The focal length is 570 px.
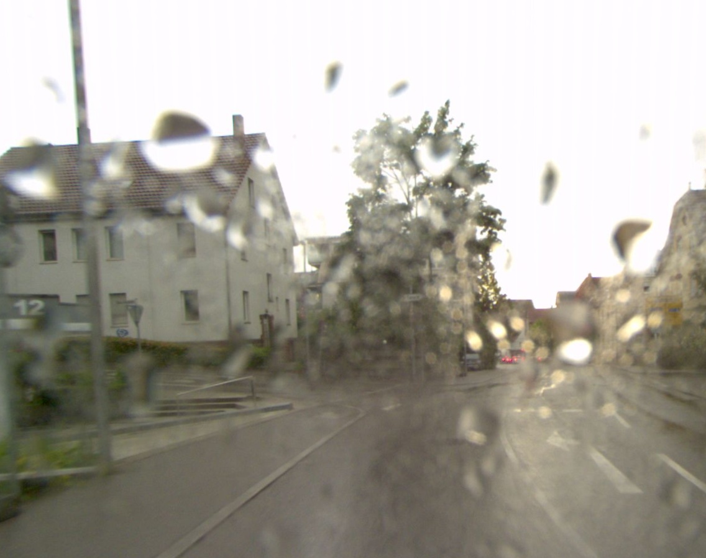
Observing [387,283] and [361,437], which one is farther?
[387,283]

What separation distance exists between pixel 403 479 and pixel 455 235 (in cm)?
2441

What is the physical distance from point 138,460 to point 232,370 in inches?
687

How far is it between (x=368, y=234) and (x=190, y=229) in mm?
8625

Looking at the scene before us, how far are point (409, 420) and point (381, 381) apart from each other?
1265cm

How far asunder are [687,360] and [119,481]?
38699 millimetres

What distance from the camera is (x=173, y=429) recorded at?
45.3 feet

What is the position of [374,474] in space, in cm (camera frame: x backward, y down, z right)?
(-767, 273, 33)

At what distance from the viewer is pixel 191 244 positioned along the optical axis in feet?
96.7

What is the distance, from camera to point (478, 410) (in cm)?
1548

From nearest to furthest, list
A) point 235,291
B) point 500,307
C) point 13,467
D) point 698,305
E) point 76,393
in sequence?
point 13,467 < point 76,393 < point 235,291 < point 698,305 < point 500,307

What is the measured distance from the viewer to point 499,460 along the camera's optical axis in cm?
840

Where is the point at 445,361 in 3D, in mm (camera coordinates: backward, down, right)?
(-33284, 4940, 5712)

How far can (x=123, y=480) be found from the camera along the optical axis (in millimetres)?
7752

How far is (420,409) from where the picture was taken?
16.1 metres

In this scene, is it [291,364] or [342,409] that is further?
[291,364]

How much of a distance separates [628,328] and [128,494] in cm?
6145

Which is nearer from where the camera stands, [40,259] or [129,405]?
[129,405]

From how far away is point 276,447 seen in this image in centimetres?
978

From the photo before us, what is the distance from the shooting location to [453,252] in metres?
28.4

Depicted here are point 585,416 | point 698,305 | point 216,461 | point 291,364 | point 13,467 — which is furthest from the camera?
point 698,305

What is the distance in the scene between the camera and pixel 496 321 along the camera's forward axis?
185 ft

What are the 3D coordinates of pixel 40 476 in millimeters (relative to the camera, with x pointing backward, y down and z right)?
(-6740, 2266, -3496)
